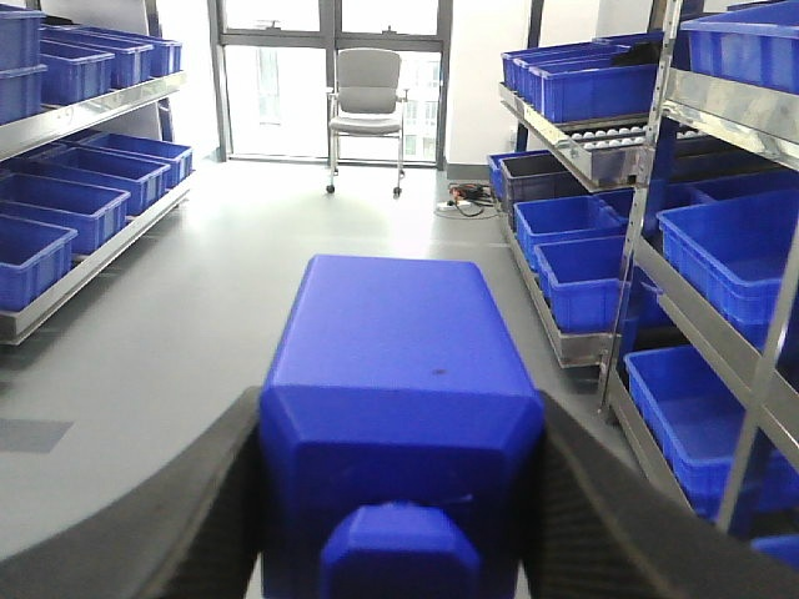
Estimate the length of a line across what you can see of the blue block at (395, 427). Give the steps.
True span ≈ 4.4 cm
Endpoints: (260, 427), (541, 427)
Span in the image = 541 − 260 = 281 px
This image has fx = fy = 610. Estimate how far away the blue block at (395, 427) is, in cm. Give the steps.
Depth = focal length × true span / span in the image = 610 × 4.4 / 281 = 9.6 cm
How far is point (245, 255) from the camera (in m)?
2.979
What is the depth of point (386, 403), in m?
0.095
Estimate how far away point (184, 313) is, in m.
2.391
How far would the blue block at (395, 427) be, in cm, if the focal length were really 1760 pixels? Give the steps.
Depth = focal length × true span / span in the image = 1760 × 4.4 / 281 = 27.6 cm
